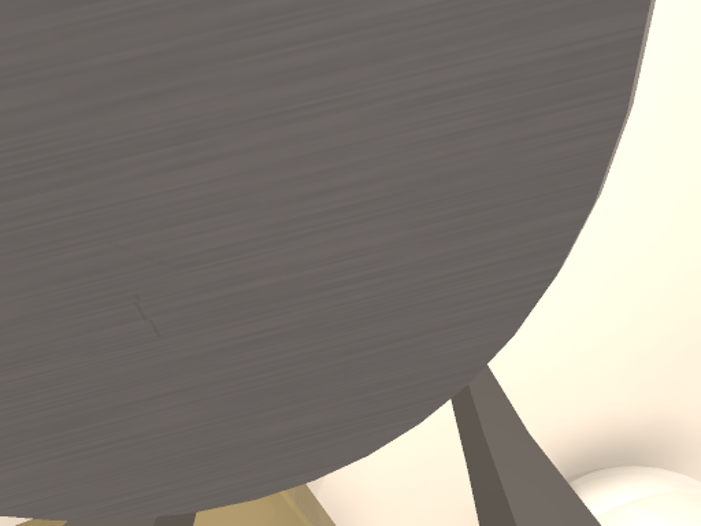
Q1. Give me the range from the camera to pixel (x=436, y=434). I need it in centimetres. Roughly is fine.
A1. Around 20 cm

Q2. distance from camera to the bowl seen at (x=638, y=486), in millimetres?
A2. Around 200 mm

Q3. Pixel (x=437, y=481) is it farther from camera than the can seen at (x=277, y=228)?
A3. Yes

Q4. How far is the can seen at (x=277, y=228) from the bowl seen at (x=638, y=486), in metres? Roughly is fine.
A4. Around 0.27 m

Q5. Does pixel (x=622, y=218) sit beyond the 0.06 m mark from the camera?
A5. Yes

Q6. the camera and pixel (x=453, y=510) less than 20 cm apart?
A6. No

